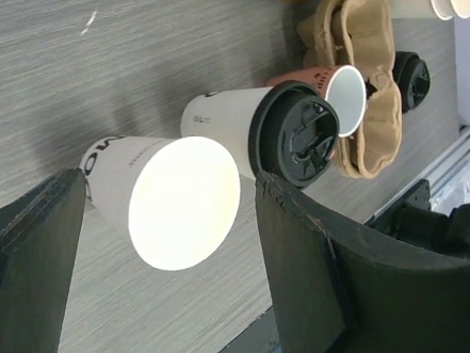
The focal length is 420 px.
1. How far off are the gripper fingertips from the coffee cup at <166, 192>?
11.5 cm in a straight line.
